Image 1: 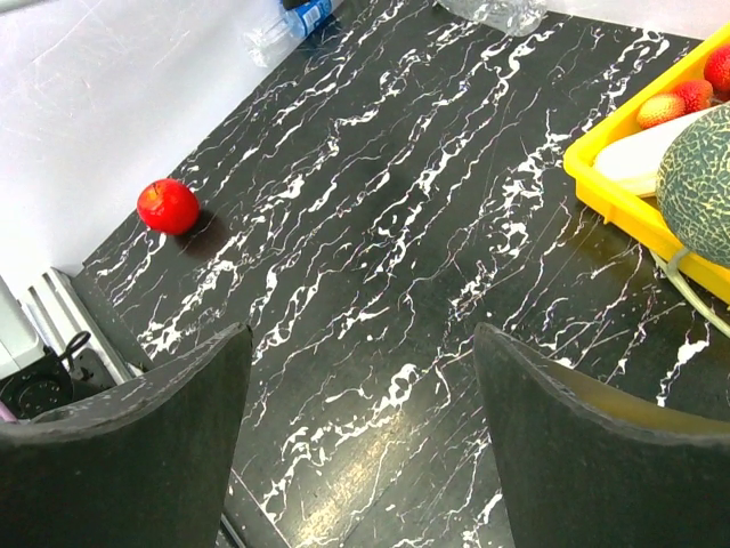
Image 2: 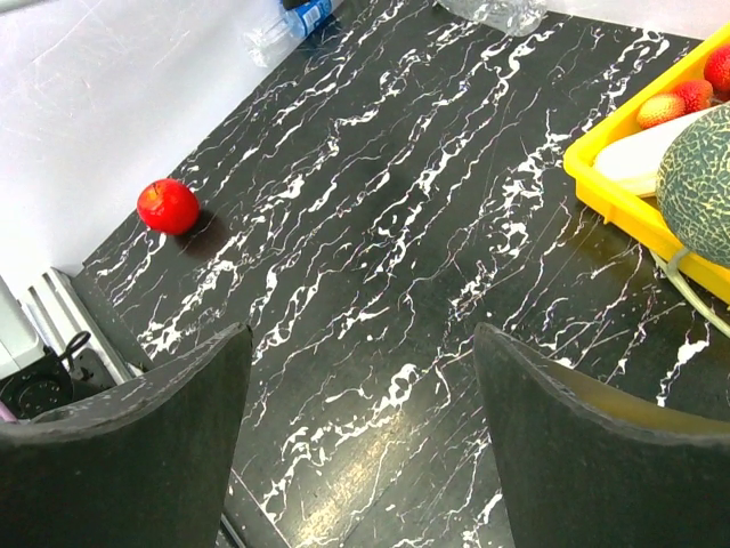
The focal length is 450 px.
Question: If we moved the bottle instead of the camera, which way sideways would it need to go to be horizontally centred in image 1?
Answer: Left.

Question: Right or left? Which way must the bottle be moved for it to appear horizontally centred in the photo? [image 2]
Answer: Left.

